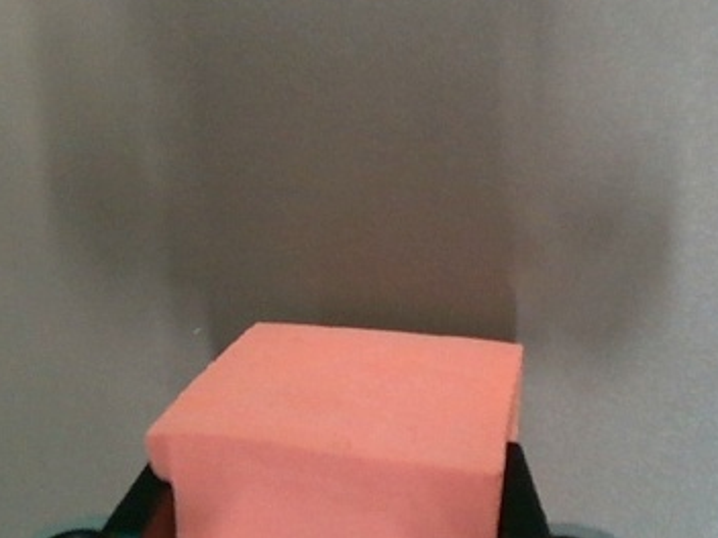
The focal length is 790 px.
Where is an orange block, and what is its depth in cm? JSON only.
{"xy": [347, 514], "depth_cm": 13.0}
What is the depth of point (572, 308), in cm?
17.6
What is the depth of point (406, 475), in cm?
12.6
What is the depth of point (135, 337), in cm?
21.0
